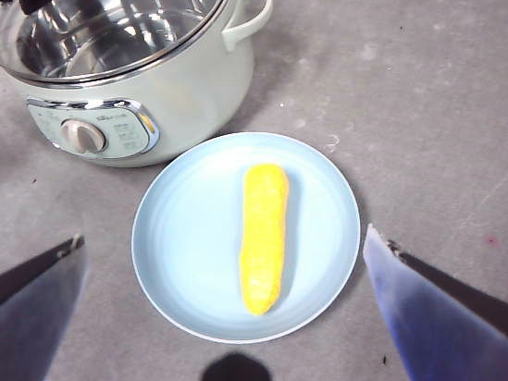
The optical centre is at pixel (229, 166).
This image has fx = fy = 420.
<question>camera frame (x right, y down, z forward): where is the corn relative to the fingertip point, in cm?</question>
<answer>(2.8, 3.1, 20.6)</answer>
